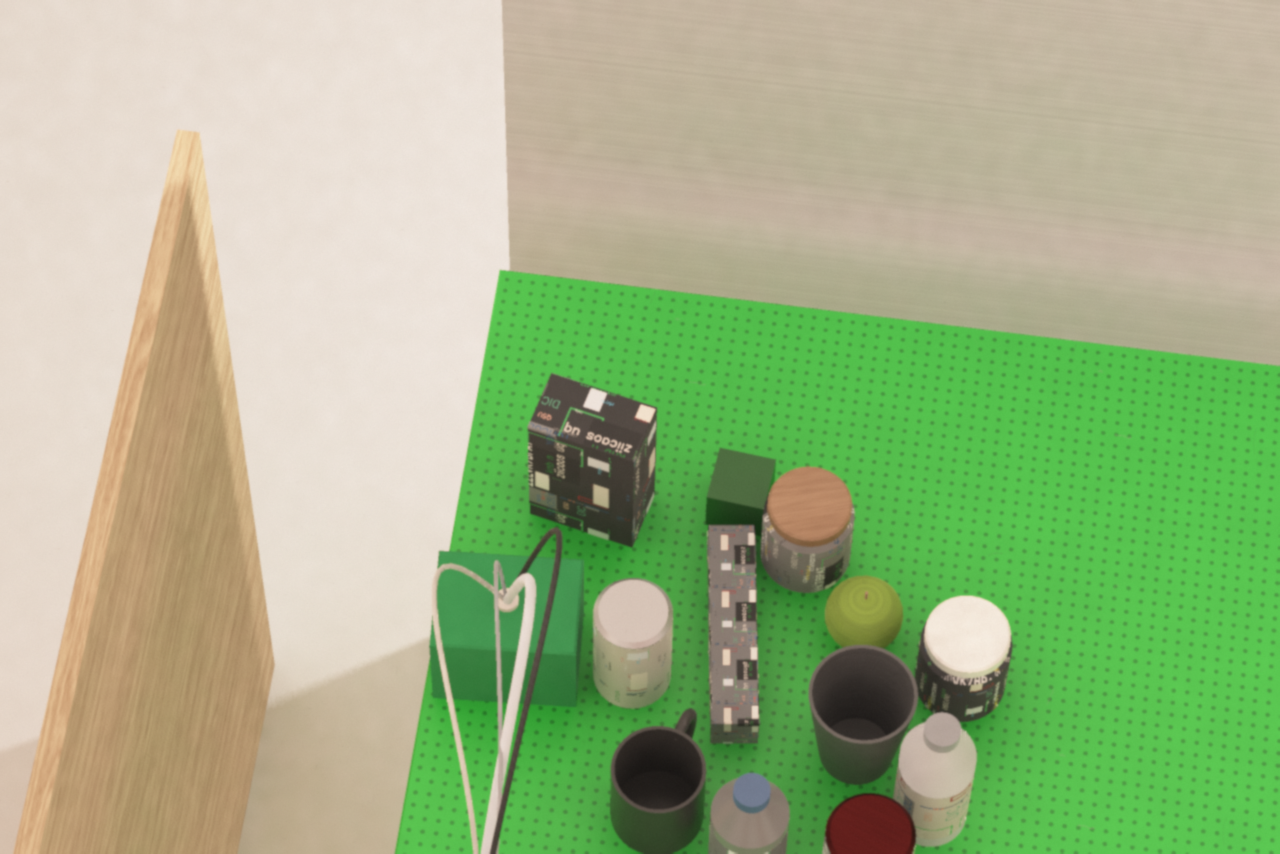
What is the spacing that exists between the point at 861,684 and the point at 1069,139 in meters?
0.53

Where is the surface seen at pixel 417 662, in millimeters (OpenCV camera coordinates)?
(-241, 255, 4722)

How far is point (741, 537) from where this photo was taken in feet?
12.26

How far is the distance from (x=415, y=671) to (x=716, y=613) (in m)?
1.07

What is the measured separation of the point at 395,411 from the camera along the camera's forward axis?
4875 millimetres

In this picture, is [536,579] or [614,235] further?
[614,235]

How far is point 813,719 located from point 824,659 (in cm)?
5.0

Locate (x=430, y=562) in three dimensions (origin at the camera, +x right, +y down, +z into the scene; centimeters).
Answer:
(-23.0, 14.9, 478.2)

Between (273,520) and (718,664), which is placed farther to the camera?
(273,520)

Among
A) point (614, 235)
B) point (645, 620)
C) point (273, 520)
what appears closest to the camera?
point (645, 620)

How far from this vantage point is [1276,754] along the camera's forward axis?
368.6cm

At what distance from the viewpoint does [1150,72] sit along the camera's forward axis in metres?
3.70

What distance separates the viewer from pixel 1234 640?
3.74 meters

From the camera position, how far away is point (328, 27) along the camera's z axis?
16.822 ft

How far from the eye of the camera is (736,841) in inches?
138.95

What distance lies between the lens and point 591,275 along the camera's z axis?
4112mm

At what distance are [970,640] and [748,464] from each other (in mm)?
268
